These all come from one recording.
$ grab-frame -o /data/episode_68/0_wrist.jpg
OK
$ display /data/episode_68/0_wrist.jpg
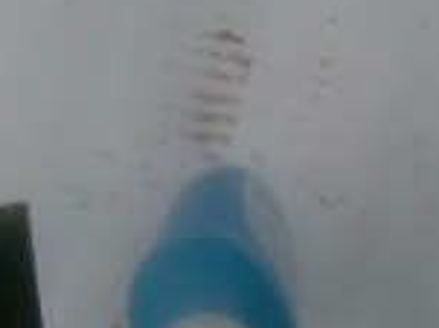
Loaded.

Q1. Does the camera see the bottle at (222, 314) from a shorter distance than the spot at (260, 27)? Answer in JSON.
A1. {"estimate": true}

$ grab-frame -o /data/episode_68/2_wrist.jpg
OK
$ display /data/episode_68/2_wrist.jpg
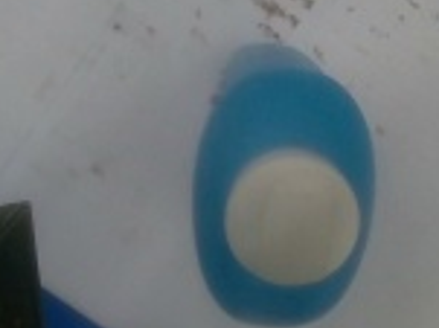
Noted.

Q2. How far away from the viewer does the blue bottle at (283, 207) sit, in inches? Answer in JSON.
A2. {"estimate_in": 5.7}

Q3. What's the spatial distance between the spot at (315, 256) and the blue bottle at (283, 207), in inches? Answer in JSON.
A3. {"estimate_in": 0.6}

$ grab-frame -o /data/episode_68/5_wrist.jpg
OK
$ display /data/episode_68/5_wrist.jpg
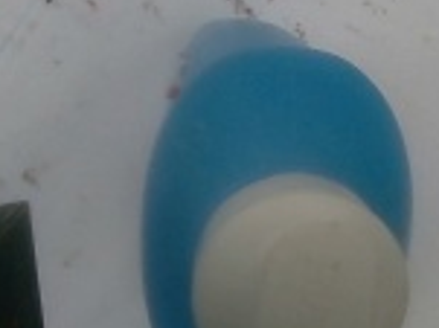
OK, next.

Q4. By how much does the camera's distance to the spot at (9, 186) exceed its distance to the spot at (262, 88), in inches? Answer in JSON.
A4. {"estimate_in": 6.5}

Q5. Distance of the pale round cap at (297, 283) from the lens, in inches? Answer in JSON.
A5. {"estimate_in": 3.3}

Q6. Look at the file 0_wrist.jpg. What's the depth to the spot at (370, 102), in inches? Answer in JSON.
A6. {"estimate_in": 13.7}

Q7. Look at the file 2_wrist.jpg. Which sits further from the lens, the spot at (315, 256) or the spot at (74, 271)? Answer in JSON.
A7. {"estimate": "spot at (74, 271)"}

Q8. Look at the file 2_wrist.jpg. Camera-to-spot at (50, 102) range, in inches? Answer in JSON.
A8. {"estimate_in": 13.3}

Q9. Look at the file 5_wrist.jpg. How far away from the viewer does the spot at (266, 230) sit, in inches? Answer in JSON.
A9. {"estimate_in": 3.4}

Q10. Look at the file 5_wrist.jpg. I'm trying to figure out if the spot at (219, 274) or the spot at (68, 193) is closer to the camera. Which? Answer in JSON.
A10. {"estimate": "spot at (219, 274)"}

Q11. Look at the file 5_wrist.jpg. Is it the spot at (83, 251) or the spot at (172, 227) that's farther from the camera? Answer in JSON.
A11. {"estimate": "spot at (83, 251)"}

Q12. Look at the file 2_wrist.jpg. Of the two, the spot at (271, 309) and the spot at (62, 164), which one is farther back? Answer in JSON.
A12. {"estimate": "spot at (62, 164)"}

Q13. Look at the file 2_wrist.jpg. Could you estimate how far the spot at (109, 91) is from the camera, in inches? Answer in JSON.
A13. {"estimate_in": 13.2}

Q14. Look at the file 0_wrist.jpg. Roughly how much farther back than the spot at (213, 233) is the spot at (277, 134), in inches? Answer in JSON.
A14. {"estimate_in": 5.5}

